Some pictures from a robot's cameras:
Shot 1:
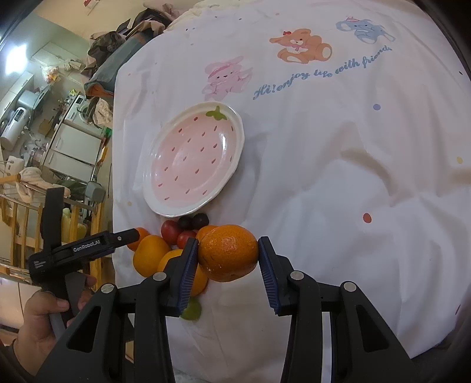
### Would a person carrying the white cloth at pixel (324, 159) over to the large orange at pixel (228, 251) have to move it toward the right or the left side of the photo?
Left.

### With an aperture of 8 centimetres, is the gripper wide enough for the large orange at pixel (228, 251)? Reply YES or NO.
YES.

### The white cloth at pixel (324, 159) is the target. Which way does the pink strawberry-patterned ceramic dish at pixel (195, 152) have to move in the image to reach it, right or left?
Right.

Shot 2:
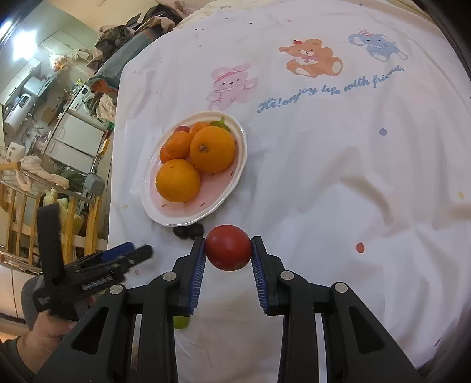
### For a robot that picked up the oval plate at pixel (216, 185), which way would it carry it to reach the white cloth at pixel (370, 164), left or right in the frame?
Right.

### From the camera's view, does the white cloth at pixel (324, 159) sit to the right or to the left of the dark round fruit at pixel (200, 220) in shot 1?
Right.

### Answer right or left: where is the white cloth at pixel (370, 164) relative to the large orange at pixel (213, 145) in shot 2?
Right.

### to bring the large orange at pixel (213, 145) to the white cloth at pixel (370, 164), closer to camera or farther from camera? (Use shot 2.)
Closer.

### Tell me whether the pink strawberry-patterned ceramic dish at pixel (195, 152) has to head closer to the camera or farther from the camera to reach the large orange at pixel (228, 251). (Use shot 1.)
Closer.

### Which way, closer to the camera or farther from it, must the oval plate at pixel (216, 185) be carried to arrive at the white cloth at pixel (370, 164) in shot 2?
Closer.

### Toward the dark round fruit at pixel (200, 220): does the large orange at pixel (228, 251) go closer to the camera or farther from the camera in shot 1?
Farther.

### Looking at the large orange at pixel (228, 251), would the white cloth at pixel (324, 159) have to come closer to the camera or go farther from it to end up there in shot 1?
Closer.

